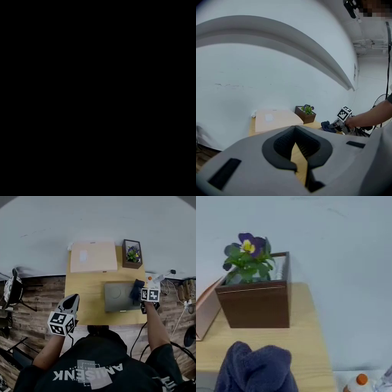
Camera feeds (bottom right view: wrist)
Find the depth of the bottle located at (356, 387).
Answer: About 449 millimeters.
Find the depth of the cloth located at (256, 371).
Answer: About 88 millimeters.
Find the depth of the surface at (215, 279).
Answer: About 350 millimeters.
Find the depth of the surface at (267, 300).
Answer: About 226 millimeters.
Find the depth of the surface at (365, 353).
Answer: About 602 millimeters.
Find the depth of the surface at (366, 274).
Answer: About 428 millimeters.
